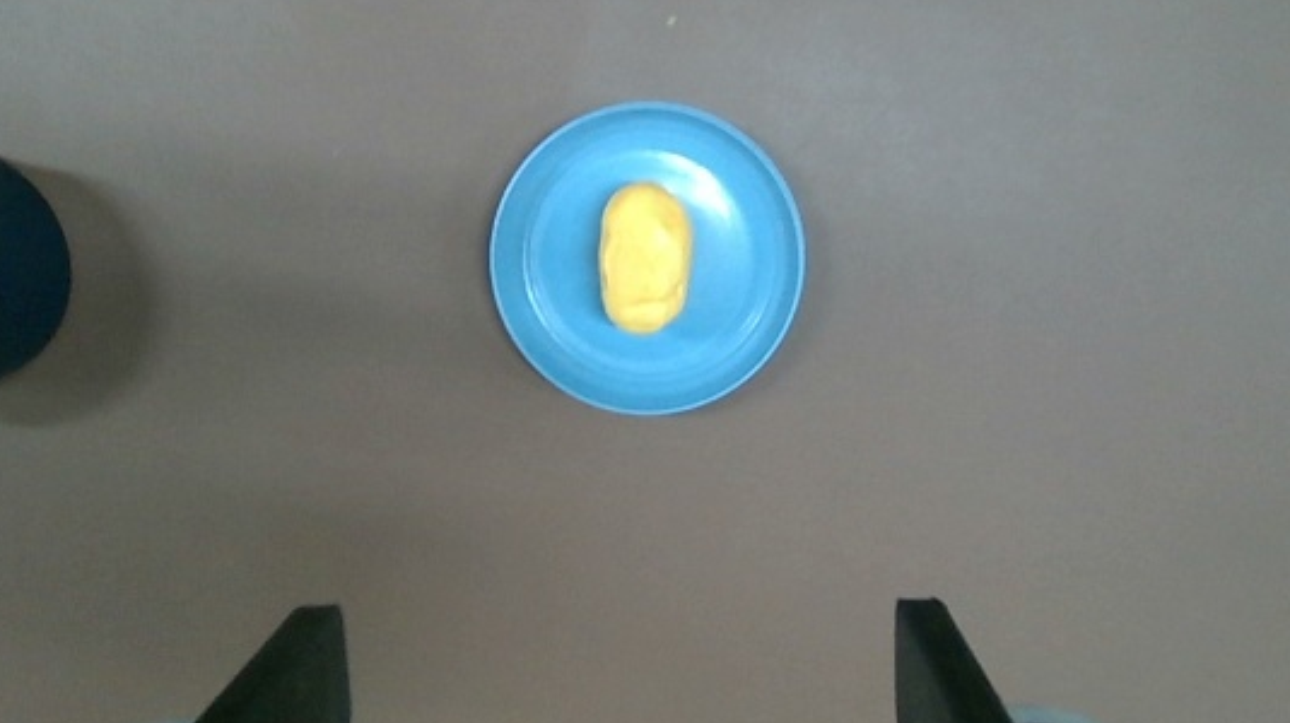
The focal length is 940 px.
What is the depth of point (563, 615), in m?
0.643
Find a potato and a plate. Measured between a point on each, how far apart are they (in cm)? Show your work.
Potato: at (642, 259), depth ≈ 55.3 cm
Plate: at (751, 343), depth ≈ 60.2 cm
Gap across the image ≈ 8.6 cm
Depth gap = 60.2 − 55.3 = 4.9 cm
Straight-line distance = √(gap across the image² + depth gap²) = √(8.6² + 4.9²) = 9.9 cm
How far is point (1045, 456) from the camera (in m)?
0.628
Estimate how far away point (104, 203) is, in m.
0.606
